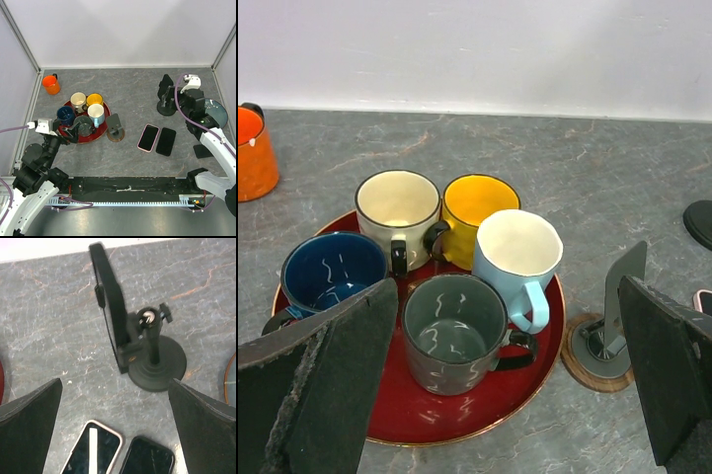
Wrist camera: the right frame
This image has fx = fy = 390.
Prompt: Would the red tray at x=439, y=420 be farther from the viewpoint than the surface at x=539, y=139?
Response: no

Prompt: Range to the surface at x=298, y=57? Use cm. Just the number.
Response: 62.5

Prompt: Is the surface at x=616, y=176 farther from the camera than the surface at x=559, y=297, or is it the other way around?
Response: surface at x=616, y=176

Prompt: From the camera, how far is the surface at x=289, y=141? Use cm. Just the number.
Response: 59.7

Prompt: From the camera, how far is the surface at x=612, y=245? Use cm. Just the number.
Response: 53.8

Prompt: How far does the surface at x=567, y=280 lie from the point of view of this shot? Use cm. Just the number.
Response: 48.7

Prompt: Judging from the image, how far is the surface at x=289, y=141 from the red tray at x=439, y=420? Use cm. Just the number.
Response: 45.9

